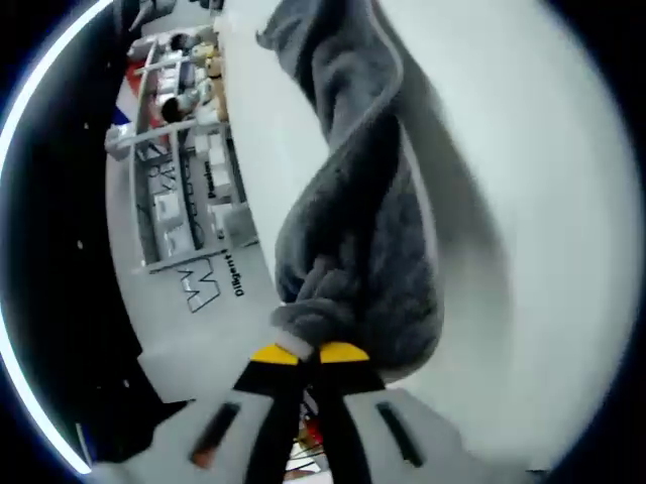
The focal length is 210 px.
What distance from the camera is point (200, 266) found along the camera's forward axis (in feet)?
7.58

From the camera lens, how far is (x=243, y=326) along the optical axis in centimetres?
230.9

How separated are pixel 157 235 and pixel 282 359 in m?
2.31

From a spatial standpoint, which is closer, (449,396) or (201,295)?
(449,396)

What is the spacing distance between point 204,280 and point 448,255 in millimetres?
2638

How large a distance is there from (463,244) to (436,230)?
3.6cm

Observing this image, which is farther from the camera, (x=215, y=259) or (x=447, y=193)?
(x=215, y=259)

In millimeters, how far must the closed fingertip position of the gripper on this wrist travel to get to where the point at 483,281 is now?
167

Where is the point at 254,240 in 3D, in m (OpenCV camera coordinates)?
(-0.468, -0.016, 1.554)

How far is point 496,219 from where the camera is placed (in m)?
0.13

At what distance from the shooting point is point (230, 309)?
2.33 metres

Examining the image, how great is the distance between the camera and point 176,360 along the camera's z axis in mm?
1903

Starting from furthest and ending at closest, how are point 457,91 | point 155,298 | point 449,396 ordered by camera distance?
point 155,298, point 449,396, point 457,91

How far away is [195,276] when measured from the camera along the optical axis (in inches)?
89.58

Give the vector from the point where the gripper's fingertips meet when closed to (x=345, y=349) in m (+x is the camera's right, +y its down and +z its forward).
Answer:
(0.016, 0.000, -0.033)

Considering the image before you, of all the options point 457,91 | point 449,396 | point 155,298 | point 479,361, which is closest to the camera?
point 457,91

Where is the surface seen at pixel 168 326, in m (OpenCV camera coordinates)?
(-1.850, 1.038, 2.009)

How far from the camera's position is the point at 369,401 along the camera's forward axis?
54mm

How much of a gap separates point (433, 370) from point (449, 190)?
261mm

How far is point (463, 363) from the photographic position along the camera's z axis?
0.615 ft

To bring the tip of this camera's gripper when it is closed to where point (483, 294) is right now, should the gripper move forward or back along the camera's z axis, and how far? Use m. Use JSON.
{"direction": "forward", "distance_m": 0.033}

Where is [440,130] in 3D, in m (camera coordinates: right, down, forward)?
(0.115, -0.105, 0.153)

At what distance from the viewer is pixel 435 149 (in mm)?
169

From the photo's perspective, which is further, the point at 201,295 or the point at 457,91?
the point at 201,295

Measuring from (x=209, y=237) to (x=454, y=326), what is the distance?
6.828 ft

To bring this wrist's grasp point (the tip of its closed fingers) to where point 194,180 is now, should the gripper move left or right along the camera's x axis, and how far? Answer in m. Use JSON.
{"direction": "left", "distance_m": 1.286}

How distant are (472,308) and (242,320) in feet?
8.37
